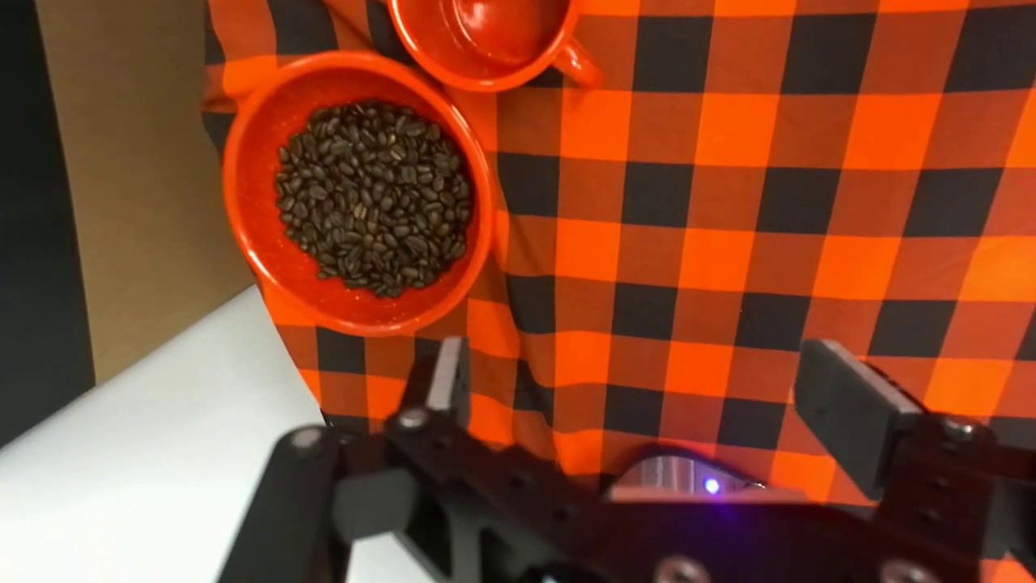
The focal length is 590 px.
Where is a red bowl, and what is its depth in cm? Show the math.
Position in the image: (262, 219)
Opposite edges: (243, 102), (473, 281)
Apparent size = sqrt((473 - 243)^2 + (281 - 102)^2) = 291 px
Physical size: about 16.9 cm
Depth = focal length * physical size / apparent size = 590 * 16.9 / 291 = 34.3 cm
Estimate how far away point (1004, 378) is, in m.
0.368
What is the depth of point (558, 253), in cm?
39.6
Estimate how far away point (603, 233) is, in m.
0.386
